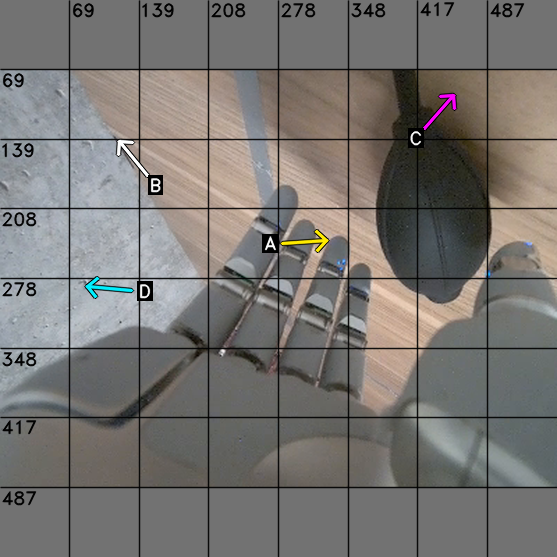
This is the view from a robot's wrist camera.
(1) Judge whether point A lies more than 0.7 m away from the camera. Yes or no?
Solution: no
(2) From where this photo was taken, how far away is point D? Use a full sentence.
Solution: Point D is at a depth of 0.447 m.
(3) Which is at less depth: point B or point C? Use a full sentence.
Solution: Weighing point B against point C for camera distance, the nearer is point C.
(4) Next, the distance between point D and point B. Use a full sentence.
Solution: The direct distance between point D and point B works out to 0.181 m.
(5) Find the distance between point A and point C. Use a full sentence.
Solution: The straight-line distance between point A and point C is 0.149 m.
